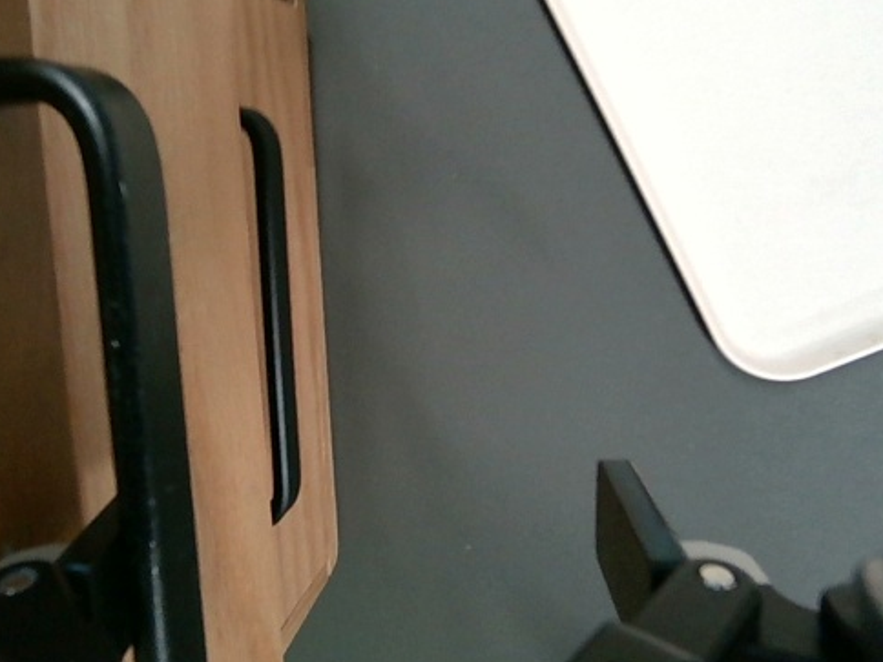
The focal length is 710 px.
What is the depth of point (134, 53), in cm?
18.4
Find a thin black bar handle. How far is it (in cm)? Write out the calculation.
Location: (261, 134)
Edges: (260, 114), (291, 507)
Apparent size = sqrt((291 - 260)^2 + (507 - 114)^2) = 394 px
Physical size: about 15.7 cm
Distance = focal length * physical size / apparent size = 710 * 15.7 / 394 = 28.3 cm
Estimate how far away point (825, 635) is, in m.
0.089
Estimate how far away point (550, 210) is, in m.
0.373
